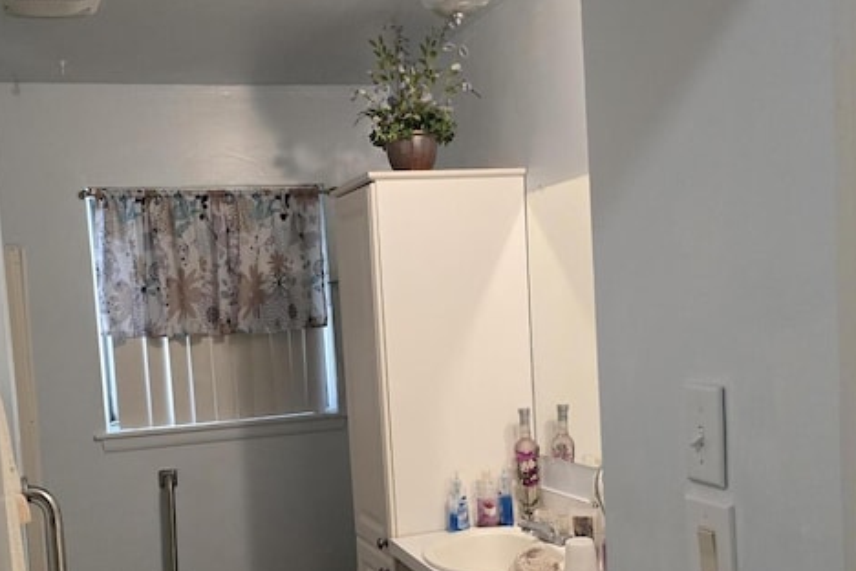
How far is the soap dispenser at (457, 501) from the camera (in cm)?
315.8
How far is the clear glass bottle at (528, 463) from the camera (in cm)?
313.9
